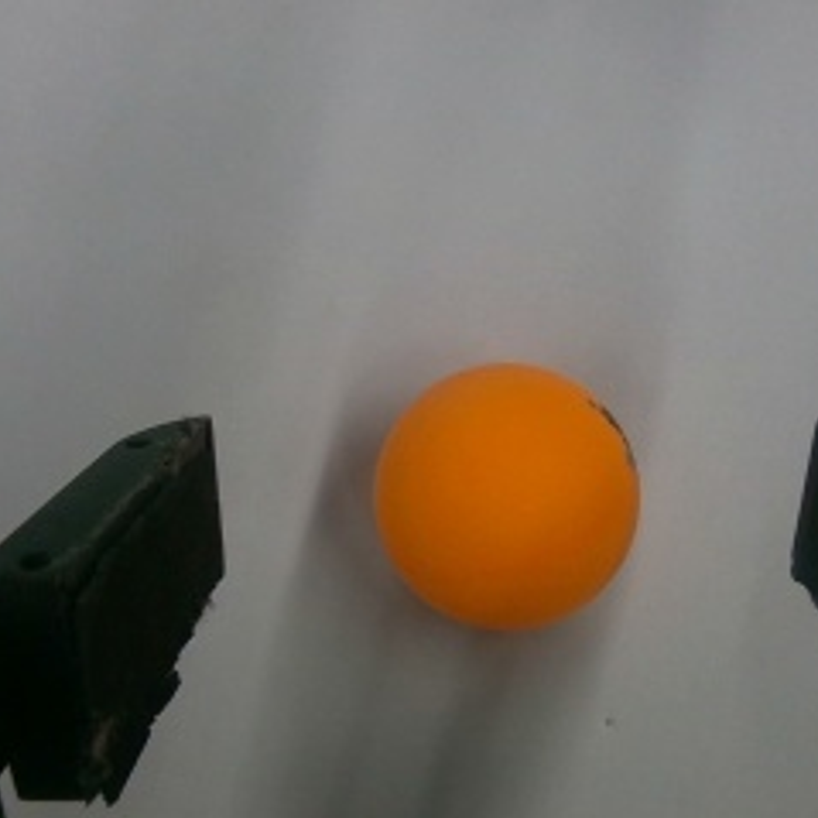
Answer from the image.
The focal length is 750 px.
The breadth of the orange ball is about 38 mm.
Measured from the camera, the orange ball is 101 mm away.
